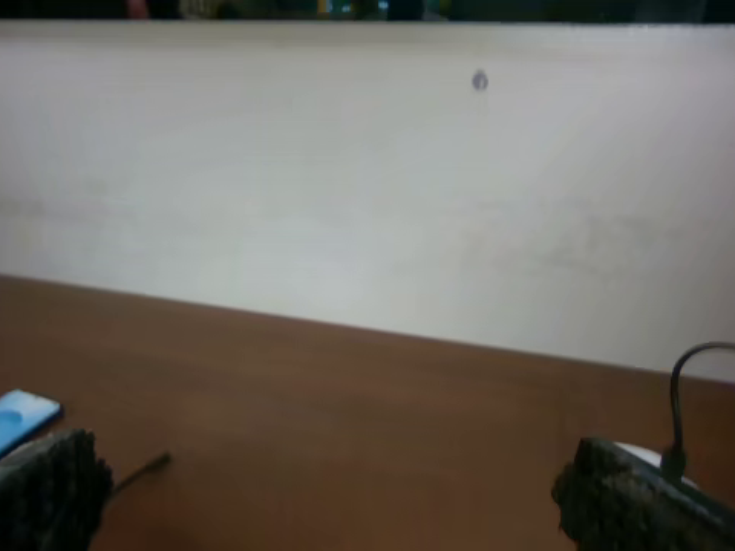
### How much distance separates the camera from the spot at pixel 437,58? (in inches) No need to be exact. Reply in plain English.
Along the camera's viewing axis, the spot at pixel 437,58 is 22 in out.

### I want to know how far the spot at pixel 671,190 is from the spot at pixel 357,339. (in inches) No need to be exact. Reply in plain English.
The spot at pixel 357,339 lies at a distance from the spot at pixel 671,190 of about 16 in.

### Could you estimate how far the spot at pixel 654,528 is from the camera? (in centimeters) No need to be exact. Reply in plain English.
Measured from the camera, the spot at pixel 654,528 is 7 cm away.

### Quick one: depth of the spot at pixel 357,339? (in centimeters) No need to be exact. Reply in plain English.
Along the camera's viewing axis, the spot at pixel 357,339 is 69 cm out.

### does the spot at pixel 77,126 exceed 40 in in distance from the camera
No

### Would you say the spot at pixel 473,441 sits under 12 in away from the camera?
No

